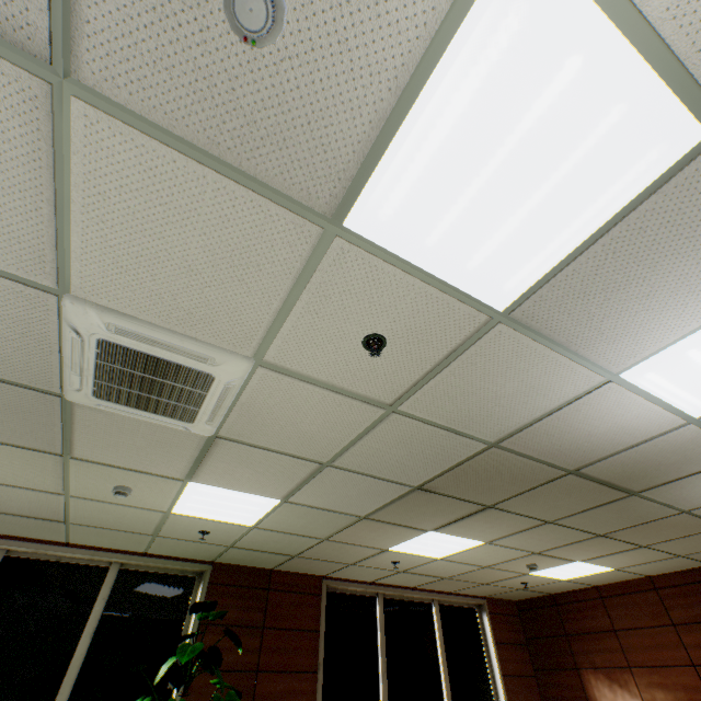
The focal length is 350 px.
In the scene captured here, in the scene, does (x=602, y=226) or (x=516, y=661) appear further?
(x=516, y=661)

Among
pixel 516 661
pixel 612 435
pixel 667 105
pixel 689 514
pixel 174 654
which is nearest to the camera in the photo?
pixel 667 105

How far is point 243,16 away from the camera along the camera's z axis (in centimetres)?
96

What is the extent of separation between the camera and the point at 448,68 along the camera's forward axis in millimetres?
1107

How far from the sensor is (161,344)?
194 centimetres

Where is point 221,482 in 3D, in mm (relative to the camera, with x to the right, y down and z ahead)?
(-1250, 1282, 3404)

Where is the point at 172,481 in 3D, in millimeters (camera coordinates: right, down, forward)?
(-1721, 1265, 3389)

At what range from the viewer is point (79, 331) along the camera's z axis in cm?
187

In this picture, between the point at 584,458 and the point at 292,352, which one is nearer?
the point at 292,352

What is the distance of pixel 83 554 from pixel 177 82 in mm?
6169

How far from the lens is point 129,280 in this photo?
66.8 inches

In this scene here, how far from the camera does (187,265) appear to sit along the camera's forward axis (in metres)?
1.63

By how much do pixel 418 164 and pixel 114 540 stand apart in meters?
5.94

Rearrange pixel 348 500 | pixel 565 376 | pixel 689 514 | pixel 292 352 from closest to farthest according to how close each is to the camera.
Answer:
pixel 292 352 < pixel 565 376 < pixel 348 500 < pixel 689 514

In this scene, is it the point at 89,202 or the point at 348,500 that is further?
the point at 348,500

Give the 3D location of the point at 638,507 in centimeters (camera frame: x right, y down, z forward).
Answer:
(316, 173, 385)

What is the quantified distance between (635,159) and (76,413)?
3.48 metres

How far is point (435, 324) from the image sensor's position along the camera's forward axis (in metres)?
1.90

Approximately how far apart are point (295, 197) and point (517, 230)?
0.95m

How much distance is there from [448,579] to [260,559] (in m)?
3.58

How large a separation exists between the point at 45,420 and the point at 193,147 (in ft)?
8.15

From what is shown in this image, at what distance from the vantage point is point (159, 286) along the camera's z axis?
1.72 meters

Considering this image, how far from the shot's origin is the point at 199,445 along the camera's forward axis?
287cm
